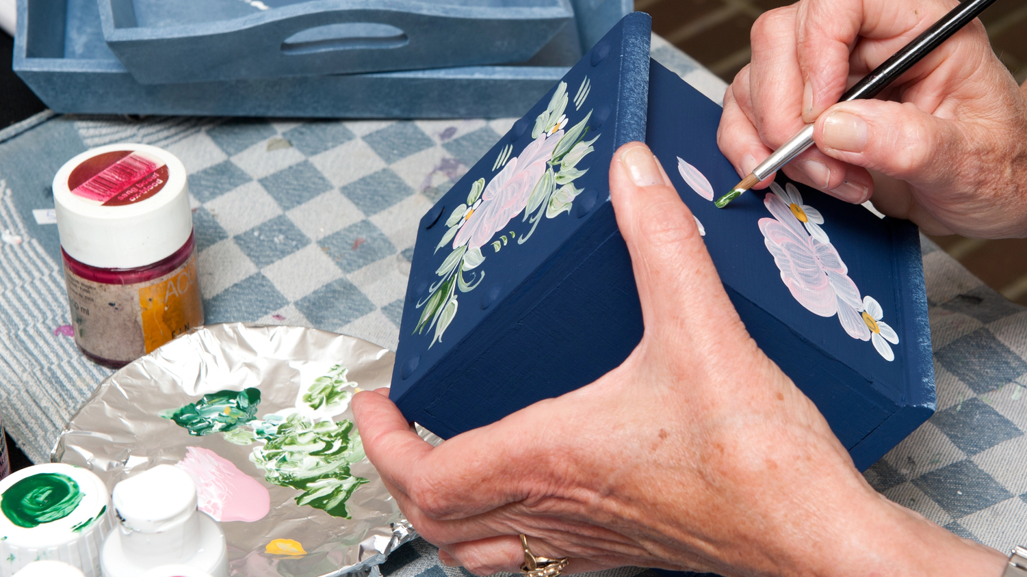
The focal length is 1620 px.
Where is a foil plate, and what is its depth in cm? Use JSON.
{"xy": [258, 454], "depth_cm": 58.1}
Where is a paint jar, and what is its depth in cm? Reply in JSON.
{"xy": [127, 249], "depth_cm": 57.5}
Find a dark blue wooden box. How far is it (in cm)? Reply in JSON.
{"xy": [576, 275], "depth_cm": 50.4}
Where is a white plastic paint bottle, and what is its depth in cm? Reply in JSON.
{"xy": [48, 527], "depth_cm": 44.6}
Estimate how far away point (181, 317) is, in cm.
61.3
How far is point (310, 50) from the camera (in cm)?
71.6
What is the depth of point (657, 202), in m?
0.49
